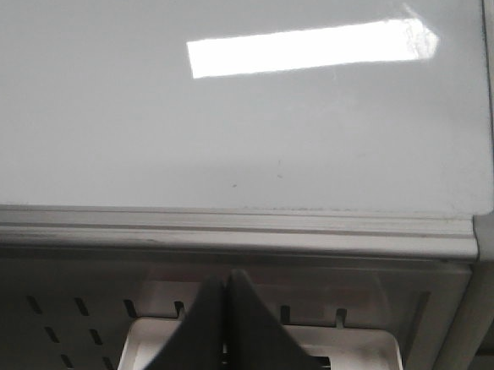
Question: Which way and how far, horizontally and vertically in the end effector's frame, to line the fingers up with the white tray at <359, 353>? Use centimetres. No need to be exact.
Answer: Shift 10 centimetres to the right and 15 centimetres down.

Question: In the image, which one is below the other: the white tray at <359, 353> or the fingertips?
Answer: In the image, the white tray at <359, 353> is below the fingertips.

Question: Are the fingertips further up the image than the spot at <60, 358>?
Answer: Yes.

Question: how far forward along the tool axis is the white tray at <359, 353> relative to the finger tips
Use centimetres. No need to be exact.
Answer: I'd say 15 centimetres.

